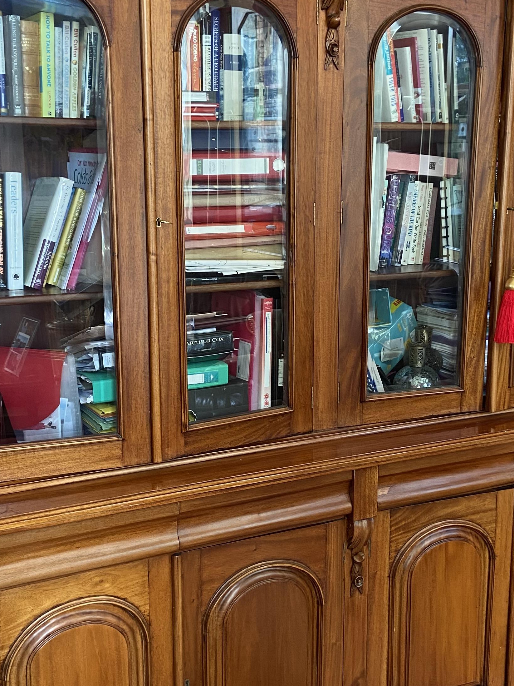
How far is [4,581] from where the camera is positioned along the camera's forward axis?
1728 mm

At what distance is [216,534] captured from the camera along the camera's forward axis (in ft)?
6.31

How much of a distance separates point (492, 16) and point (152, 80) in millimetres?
844

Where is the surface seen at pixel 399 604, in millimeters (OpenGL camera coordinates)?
(343, -631, -2214)

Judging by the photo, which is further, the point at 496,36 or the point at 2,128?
the point at 496,36

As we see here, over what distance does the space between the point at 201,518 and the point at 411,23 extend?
1163 millimetres

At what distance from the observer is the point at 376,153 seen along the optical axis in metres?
2.06

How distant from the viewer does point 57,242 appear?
69.6 inches

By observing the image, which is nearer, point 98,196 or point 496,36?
point 98,196

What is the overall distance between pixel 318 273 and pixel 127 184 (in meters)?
0.48

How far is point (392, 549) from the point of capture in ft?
7.17

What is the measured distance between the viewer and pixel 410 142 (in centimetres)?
210

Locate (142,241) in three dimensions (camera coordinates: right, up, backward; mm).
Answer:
(-223, 196, -1781)

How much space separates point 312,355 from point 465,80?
0.73m

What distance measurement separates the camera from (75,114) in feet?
5.67

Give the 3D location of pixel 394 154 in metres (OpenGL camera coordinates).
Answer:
(0.31, 0.43, -2.09)

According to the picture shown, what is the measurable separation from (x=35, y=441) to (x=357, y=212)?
0.84 m

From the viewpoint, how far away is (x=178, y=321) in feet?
6.07

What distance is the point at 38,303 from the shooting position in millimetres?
1762

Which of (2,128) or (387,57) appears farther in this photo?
(387,57)

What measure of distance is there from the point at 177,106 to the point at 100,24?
205 millimetres
